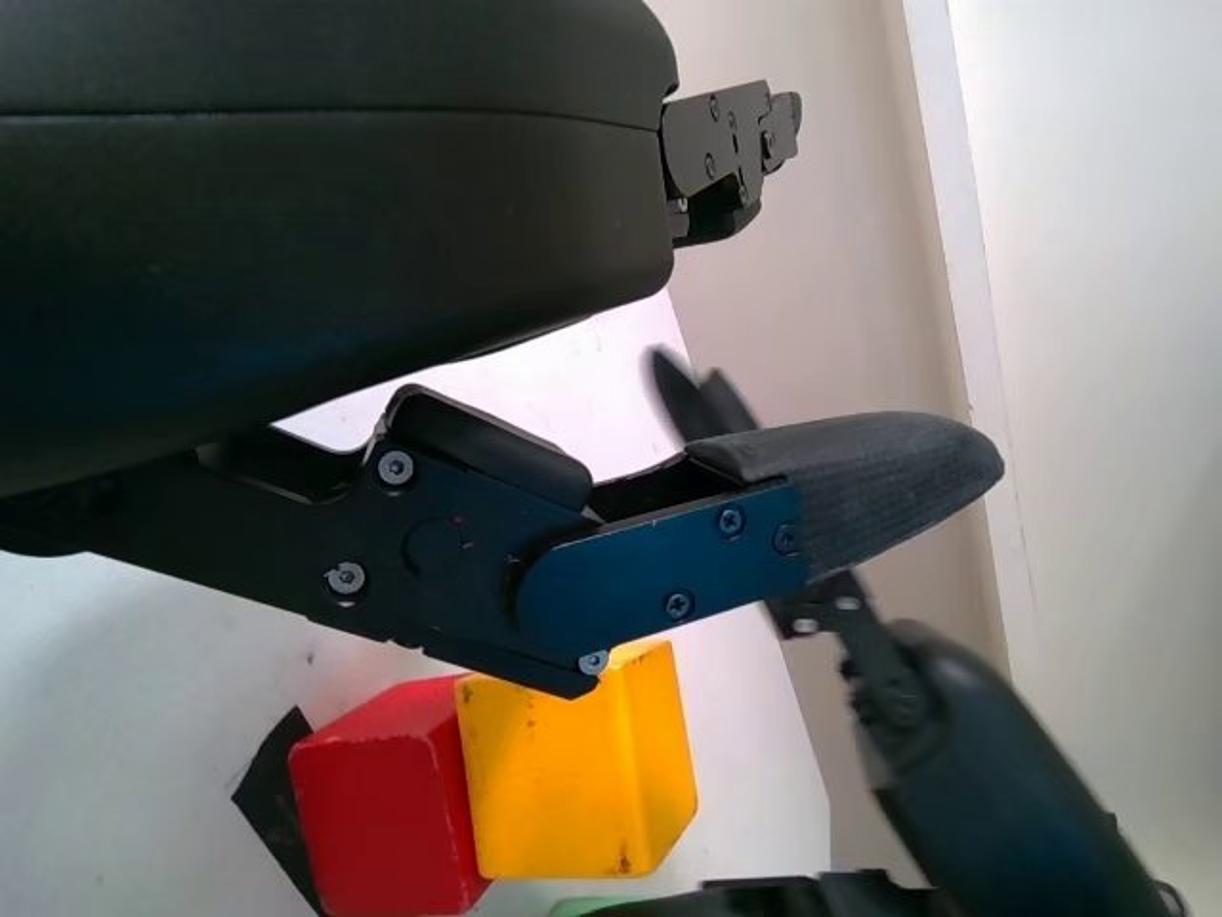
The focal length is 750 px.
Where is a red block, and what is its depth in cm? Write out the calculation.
Position in the image: (379, 782)
Endpoints: (302, 820), (466, 792)
Size in pixels = sqrt((466 - 302)**2 + (820 - 792)**2) = 166 px
Actual size ~ 3.3 cm
Distance from the camera = focal length * actual size / size in pixels = 750 * 3.3 / 166 = 14.9 cm
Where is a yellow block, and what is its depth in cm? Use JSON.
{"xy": [579, 784], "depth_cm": 13.1}
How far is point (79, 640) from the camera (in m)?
0.115
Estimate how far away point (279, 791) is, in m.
0.140
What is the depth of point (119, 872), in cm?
11.4
